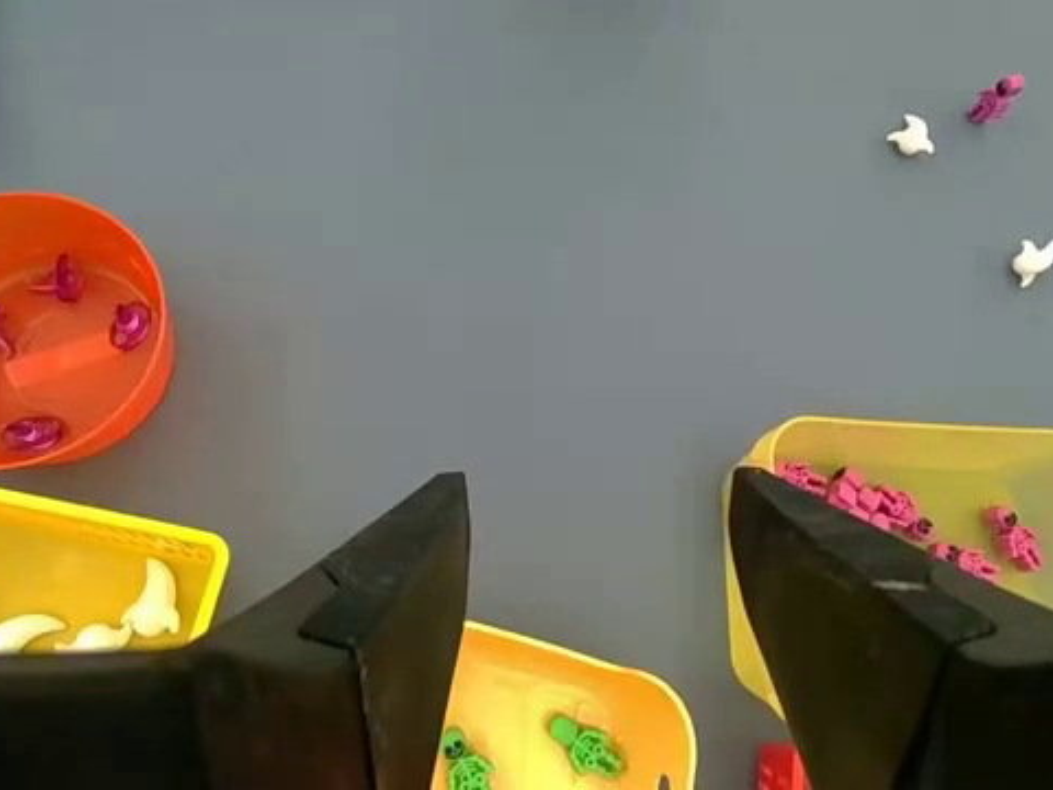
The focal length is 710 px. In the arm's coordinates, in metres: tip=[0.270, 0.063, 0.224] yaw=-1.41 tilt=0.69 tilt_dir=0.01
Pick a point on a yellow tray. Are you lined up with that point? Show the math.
Yellow tray: pixel (525, 681)
Going straight down, the gripper lands at: (491, 592)
Gap right in the picture: about 0.015 m
Gap up in the picture: about -0.038 m
Picture right, in the arm's axes = (cos(yaw), sin(yaw)) = (cos(-1.41), sin(-1.41)) = (0.160, -0.987)
Picture up, in the arm's axes = (-sin(yaw), cos(yaw)) = (0.987, 0.160)
Move = gap right * picture right + gap up * picture up = 0.015 * (0.160, -0.987) + (-0.038) * (0.987, 0.160) = (-0.035, -0.021) m
New position = tip + move = (0.270, 0.063) + (-0.035, -0.021) = (0.235, 0.042) m
Distance to move = sqrt((-0.035)^2 + (-0.021)^2) = 0.041 m
Lined up (within 0.02 m)? 0.041 >= 0.02, so no
